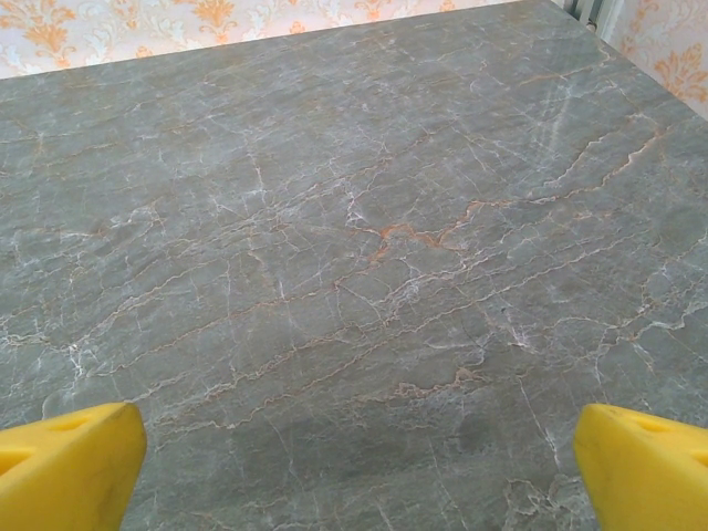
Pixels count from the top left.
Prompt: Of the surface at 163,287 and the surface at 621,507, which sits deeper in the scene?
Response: Probably the surface at 163,287.

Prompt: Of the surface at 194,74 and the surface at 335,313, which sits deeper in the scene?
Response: Probably the surface at 194,74.

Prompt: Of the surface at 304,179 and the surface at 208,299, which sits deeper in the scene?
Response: Probably the surface at 304,179.

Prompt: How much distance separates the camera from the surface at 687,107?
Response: 10.7 inches.

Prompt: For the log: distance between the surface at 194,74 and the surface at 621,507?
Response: Roughly 15.0 inches in a straight line.

